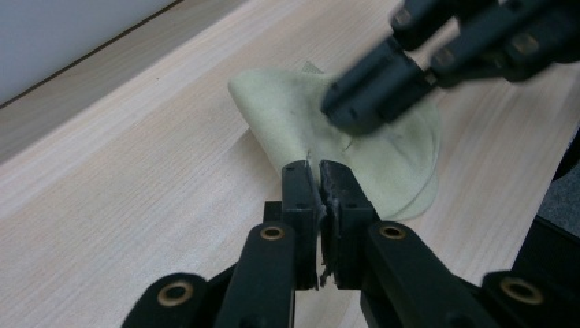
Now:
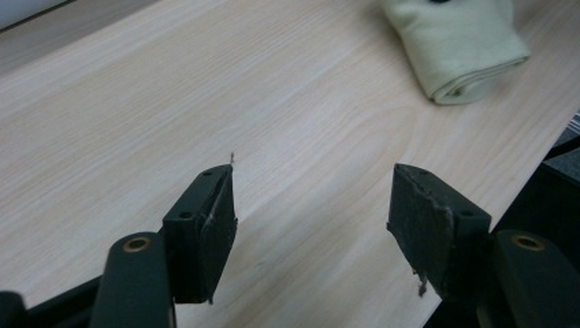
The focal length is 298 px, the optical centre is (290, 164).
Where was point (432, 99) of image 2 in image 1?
hidden
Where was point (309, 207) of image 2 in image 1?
out of view
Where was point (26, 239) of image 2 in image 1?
out of view
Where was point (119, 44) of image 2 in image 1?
[9, 195]
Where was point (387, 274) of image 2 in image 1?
out of view
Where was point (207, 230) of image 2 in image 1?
on the gripper
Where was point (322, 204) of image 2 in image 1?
out of view
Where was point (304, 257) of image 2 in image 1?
out of view
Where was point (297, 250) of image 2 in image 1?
out of view
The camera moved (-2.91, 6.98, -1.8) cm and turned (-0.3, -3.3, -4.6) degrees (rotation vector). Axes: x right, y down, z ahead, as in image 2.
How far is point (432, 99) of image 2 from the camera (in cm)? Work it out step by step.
In image 1: hidden, so can't triangulate
Depth ≈ 15.9 cm
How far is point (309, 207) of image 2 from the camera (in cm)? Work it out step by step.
In image 1: out of view, so can't triangulate
Depth ≈ 12.9 cm
